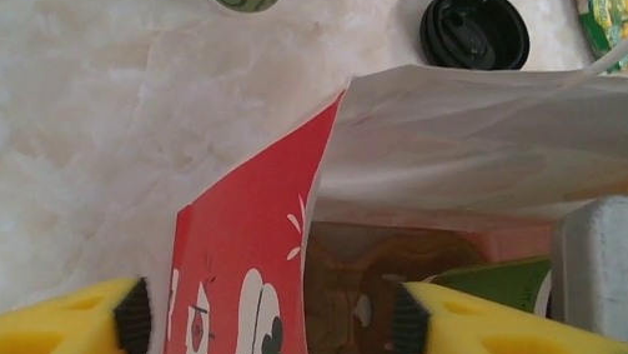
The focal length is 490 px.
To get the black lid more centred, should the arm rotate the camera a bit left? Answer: no
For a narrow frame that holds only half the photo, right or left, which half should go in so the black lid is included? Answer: right
